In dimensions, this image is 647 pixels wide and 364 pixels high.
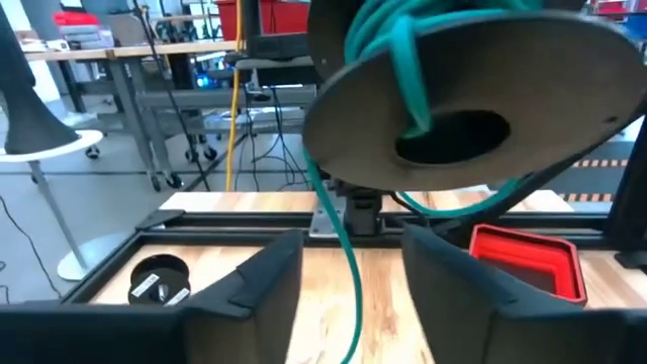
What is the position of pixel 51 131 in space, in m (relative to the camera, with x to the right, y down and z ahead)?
(-1.179, -0.228, 1.388)

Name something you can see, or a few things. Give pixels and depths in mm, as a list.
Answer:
- spool [475, 96]: 58 mm

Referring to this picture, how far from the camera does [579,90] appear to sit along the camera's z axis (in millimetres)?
57

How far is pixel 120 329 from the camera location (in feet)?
0.111

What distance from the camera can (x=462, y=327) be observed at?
70mm

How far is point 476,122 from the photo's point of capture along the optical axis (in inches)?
2.92

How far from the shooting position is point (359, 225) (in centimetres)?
49.2

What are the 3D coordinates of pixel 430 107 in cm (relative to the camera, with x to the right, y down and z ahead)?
(1.9, -1.4, 6.0)

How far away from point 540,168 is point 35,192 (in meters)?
3.296

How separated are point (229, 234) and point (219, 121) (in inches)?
83.31

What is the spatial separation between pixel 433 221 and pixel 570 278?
191 millimetres

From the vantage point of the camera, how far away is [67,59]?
2.086 m

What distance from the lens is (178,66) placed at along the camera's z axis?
2221 mm

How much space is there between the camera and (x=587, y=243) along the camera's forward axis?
46.4 cm

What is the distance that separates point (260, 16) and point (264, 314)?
817 millimetres

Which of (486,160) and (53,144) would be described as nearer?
(486,160)

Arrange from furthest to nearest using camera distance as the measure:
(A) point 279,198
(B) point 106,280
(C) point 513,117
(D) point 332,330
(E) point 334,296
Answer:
(A) point 279,198 > (B) point 106,280 > (E) point 334,296 > (D) point 332,330 > (C) point 513,117

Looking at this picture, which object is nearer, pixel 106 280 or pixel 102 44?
pixel 106 280
